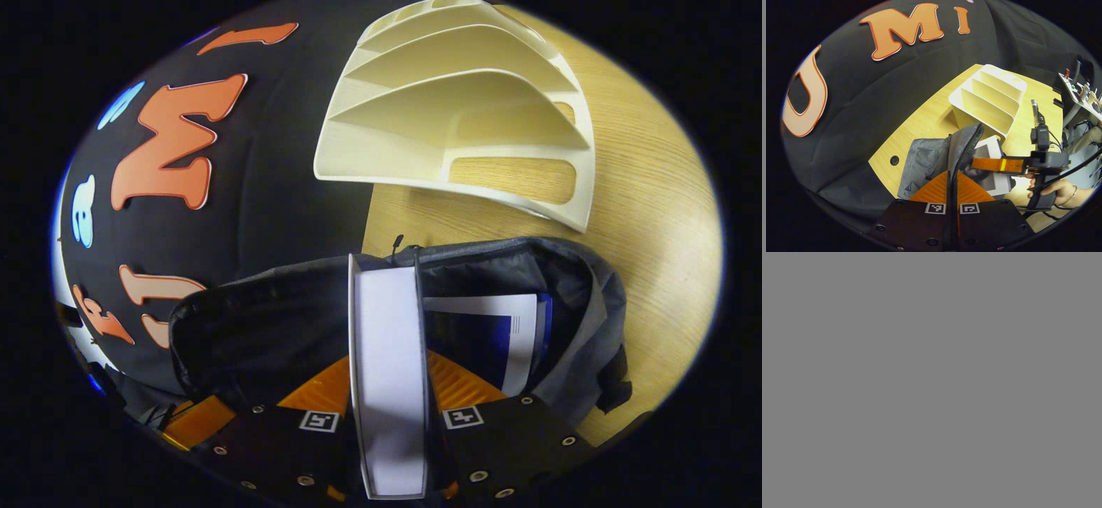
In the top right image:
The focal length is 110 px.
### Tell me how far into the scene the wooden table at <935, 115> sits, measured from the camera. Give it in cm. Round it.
About 58 centimetres.

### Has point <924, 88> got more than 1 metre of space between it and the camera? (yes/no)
No.

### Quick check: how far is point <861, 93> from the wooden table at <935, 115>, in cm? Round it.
About 38 centimetres.

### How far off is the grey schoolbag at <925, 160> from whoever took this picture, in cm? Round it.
About 41 centimetres.

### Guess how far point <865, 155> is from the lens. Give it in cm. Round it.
About 48 centimetres.

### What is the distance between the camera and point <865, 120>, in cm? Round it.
About 40 centimetres.

